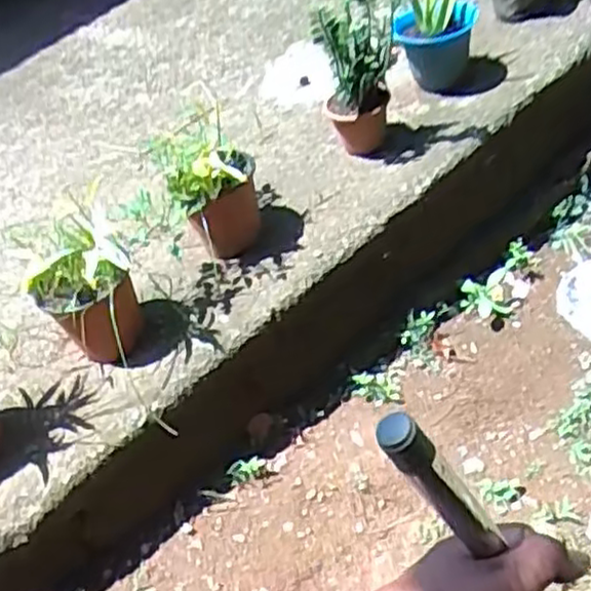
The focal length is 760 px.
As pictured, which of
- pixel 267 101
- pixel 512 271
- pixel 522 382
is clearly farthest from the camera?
pixel 267 101

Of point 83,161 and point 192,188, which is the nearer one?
point 192,188

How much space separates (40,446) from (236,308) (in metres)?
0.435

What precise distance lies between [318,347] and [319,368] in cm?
4.7

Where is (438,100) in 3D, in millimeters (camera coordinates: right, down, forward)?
(355, -484, 1897)

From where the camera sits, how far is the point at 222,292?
151.7 centimetres

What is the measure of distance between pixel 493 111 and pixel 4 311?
115.7cm

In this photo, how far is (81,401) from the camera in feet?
4.596

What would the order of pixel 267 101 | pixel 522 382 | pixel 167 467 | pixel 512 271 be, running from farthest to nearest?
1. pixel 267 101
2. pixel 512 271
3. pixel 522 382
4. pixel 167 467

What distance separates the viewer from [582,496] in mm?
1352

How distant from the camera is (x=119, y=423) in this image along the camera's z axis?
1.342m

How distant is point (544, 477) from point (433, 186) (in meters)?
0.647

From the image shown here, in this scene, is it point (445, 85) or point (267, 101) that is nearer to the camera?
point (445, 85)

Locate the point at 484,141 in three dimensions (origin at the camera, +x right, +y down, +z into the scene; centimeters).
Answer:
(42.6, -34.8, 172.4)

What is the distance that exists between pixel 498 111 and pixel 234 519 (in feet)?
3.505

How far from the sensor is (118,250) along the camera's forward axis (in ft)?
4.419

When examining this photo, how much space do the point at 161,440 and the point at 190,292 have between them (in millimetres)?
335

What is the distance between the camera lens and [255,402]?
1.499m

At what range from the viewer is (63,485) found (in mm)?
1279

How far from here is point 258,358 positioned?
1480 mm

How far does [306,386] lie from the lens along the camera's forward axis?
1557 millimetres

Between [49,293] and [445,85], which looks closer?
[49,293]

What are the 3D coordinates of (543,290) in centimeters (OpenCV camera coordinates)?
(57.8, -1.1, 178.1)
